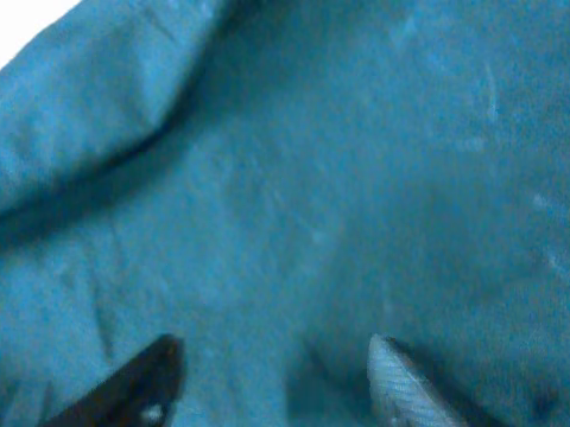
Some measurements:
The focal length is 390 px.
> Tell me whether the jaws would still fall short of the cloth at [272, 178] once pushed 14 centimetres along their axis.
No
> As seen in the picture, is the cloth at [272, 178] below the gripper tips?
No
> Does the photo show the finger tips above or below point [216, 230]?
Below
